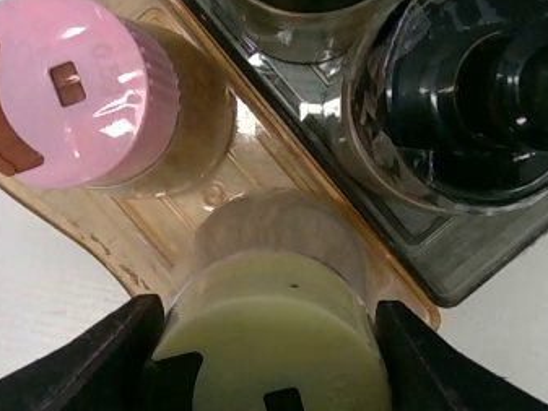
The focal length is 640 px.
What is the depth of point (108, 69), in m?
0.147
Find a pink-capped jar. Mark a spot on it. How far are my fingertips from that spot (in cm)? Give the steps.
Where the fingertips would meet: at (270, 312), depth ≈ 14.9 cm
Pink-capped jar: at (75, 98), depth ≈ 14.7 cm
Ahead = object depth - fingertip depth = 14.7 - 14.9 = -0.2 cm
Right of the fingertips ≈ -4.5 cm
Down from the fingertips ≈ -5.0 cm
Distance = sqrt(ahead^2 + right^2 + down^2) = sqrt((-0.2)^2 + (-4.5)^2 + (-5.0)^2) = 6.7 cm
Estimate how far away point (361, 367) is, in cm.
11.0
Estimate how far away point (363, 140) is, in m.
0.164
